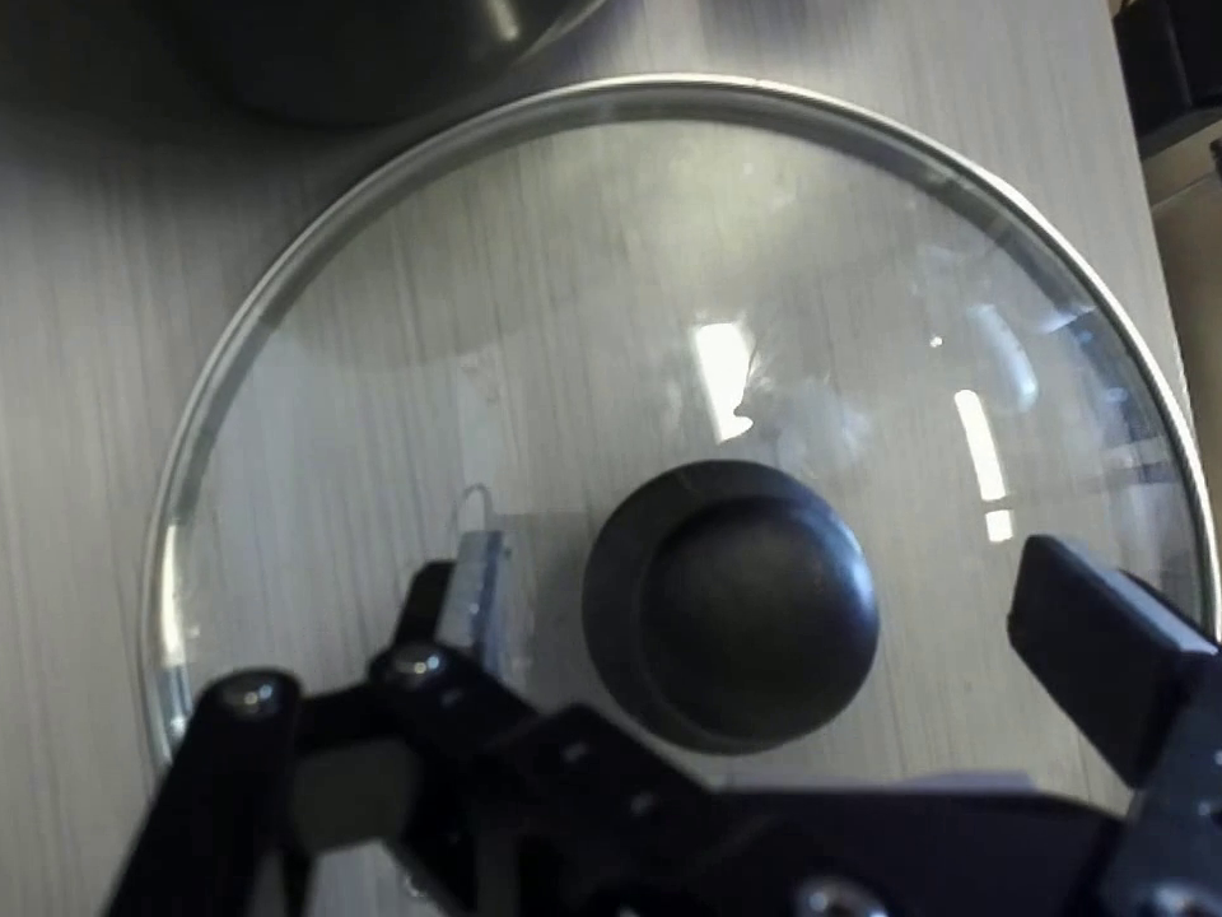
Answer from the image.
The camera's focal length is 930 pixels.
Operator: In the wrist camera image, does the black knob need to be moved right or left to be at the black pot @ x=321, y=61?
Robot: Left
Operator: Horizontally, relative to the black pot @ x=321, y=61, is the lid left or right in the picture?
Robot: Right
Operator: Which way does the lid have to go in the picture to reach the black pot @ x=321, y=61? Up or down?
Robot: Up
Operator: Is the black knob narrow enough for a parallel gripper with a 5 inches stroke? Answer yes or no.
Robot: Yes
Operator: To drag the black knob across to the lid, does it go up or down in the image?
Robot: Up
